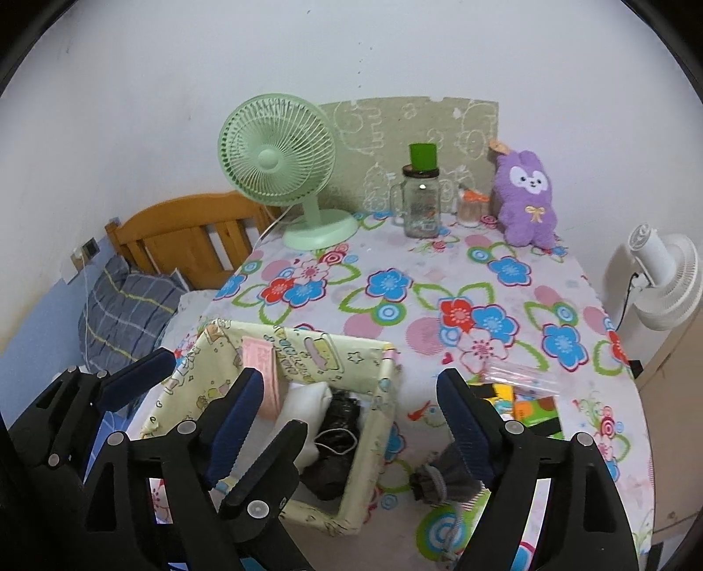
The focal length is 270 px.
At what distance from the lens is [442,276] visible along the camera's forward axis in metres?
0.427

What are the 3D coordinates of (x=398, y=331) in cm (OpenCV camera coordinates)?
(6.5, 4.0, 35.3)

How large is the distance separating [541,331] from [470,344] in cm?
11.6

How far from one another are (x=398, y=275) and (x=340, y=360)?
0.793ft

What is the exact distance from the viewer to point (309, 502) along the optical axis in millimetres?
188

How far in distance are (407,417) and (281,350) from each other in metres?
0.147

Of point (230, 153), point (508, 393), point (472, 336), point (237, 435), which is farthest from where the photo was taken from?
point (230, 153)

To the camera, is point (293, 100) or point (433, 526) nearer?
point (433, 526)

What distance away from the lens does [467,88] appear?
0.400 metres

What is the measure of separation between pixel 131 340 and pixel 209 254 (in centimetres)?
41.5

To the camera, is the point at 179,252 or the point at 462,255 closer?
the point at 462,255

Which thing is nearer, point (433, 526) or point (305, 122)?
point (433, 526)

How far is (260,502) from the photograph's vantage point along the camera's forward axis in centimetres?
6.5

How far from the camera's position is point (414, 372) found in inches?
11.91

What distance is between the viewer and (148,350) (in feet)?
2.262

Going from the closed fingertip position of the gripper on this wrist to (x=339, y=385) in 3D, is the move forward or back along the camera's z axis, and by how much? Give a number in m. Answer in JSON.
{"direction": "forward", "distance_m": 0.135}

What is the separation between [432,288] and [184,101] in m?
0.816

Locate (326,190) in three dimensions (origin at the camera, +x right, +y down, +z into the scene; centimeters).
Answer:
(-5.7, -28.1, 64.7)

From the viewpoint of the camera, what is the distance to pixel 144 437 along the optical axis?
0.539 feet

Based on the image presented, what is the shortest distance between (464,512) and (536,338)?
241 mm

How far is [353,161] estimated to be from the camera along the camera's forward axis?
58.3cm

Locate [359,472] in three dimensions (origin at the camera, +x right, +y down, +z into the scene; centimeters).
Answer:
(0.6, 10.7, 14.5)

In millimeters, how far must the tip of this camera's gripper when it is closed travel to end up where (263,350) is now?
154

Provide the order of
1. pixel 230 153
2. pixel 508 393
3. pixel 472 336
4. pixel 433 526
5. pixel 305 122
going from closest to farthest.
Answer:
pixel 433 526, pixel 508 393, pixel 472 336, pixel 305 122, pixel 230 153

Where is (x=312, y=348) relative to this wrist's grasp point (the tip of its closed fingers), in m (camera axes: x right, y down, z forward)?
(-0.035, 0.006, 0.113)

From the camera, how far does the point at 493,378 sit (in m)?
0.249

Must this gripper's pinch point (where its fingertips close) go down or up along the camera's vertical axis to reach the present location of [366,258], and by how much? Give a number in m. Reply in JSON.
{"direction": "up", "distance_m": 0.116}
